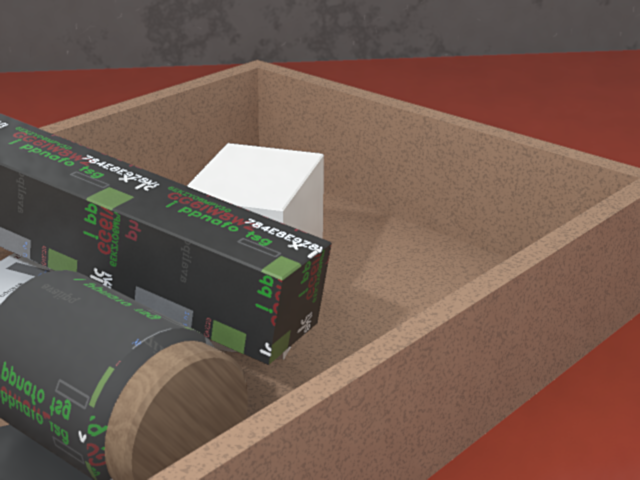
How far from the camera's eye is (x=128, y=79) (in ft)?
3.180

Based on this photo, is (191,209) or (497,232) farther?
(497,232)

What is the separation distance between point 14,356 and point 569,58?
0.710m

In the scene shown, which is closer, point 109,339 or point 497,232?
point 109,339

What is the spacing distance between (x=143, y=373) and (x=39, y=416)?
52mm

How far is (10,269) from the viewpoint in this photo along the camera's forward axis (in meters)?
0.557

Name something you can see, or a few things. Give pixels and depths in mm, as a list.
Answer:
- jar (111, 378): 428 mm

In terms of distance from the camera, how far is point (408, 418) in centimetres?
45.8

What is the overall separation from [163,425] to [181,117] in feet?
1.061

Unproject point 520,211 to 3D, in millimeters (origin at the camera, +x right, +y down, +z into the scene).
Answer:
(115, -16, 652)

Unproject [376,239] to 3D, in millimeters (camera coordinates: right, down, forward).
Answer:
(34, 0, 689)

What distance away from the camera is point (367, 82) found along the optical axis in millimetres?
969

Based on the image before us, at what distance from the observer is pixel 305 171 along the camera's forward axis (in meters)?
0.569

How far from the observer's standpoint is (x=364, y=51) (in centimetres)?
102.5

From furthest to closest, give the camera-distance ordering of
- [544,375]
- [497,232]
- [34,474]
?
[497,232], [544,375], [34,474]

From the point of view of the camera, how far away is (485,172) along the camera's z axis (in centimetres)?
65.9

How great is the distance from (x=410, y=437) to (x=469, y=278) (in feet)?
0.643

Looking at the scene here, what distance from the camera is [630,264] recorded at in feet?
1.927
